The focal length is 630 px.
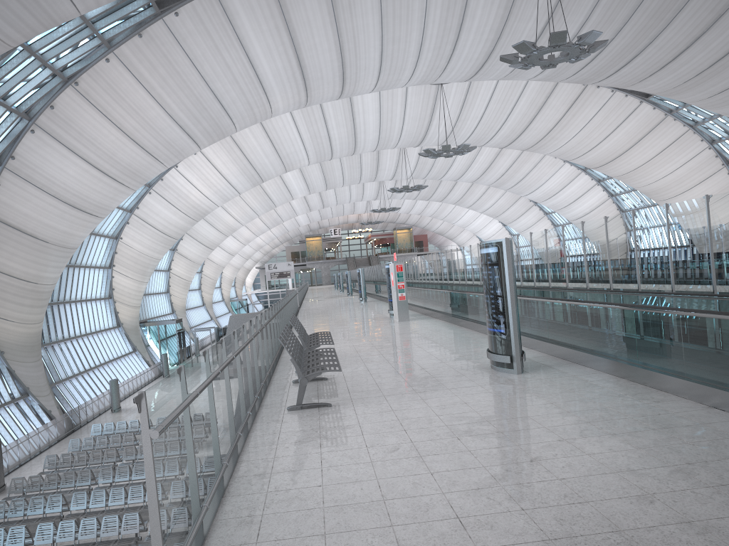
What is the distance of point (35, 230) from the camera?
28.9 m

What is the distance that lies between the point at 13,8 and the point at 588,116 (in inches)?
1634

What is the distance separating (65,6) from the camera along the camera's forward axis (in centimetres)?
1619

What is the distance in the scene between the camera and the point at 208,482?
4.82m

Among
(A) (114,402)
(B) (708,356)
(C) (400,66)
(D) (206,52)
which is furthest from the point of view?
(A) (114,402)

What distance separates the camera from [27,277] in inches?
1176

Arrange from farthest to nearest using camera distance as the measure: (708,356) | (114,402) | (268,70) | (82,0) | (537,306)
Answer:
1. (114,402)
2. (268,70)
3. (82,0)
4. (537,306)
5. (708,356)

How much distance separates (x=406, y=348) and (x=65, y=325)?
104 feet

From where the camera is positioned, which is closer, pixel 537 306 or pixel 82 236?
pixel 537 306

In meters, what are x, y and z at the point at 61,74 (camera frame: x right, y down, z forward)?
(-11.60, -7.62, 24.17)

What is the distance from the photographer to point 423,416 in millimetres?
6714

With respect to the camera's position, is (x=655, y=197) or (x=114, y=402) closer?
(x=114, y=402)

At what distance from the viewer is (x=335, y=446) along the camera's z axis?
584 centimetres

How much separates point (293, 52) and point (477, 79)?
1266 cm

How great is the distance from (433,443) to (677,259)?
5581mm

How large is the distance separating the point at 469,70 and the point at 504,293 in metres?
27.6

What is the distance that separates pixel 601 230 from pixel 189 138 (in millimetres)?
24268

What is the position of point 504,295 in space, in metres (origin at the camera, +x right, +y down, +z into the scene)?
(1.94, 0.31, 8.74)

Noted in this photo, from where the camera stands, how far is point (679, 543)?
3.33 m

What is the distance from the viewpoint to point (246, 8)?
25456mm

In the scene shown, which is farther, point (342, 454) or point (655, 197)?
point (655, 197)

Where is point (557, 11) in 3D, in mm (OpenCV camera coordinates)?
(8812, -12004, 28888)

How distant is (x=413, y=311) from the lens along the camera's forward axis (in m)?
23.7
